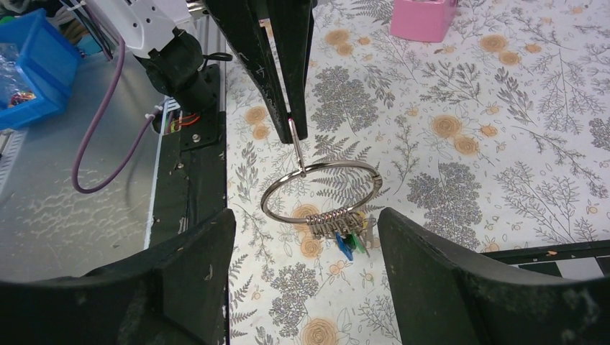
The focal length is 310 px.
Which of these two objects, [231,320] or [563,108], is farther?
[563,108]

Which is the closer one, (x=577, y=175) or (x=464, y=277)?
(x=464, y=277)

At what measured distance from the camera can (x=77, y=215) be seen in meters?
0.518

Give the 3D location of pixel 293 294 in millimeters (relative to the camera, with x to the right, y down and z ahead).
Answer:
(-17, 144, 378)

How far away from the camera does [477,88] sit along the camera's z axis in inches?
18.14

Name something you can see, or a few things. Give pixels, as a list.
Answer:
- small link ring [294,140]
- keyring [328,217]
- tags [348,244]

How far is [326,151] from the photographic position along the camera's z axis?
46.8 centimetres

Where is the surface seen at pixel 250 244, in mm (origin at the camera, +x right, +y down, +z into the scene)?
(-78, 92, 423)

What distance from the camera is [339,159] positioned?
457 mm

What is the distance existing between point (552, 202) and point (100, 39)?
0.910 m

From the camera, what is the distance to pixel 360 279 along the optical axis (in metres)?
0.369

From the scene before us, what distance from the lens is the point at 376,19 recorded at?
586mm

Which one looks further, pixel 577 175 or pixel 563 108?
pixel 563 108

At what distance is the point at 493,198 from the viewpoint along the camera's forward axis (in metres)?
0.379

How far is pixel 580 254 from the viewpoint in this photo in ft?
1.024

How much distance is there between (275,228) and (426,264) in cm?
34.8

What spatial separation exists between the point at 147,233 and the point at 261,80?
15.80 inches

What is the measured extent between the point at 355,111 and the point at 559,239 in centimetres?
30.6
